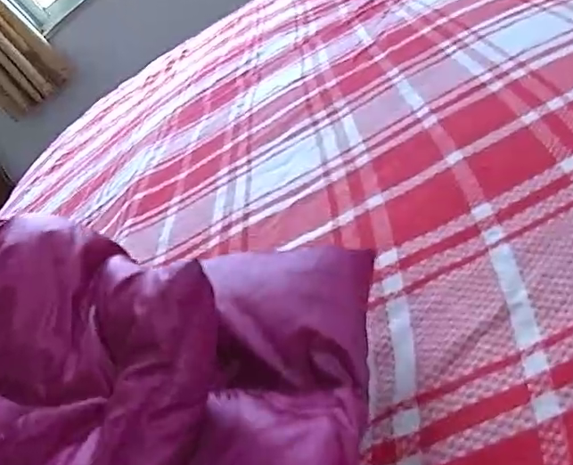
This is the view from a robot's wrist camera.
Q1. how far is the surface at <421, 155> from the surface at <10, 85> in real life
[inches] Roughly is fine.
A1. 82 inches

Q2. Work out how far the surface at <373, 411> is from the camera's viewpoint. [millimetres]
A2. 146 millimetres

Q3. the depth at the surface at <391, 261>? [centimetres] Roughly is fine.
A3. 19 centimetres

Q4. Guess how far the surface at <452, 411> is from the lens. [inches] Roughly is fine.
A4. 5 inches

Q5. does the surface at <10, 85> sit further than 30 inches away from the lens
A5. Yes

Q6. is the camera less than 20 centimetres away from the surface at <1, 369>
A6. Yes

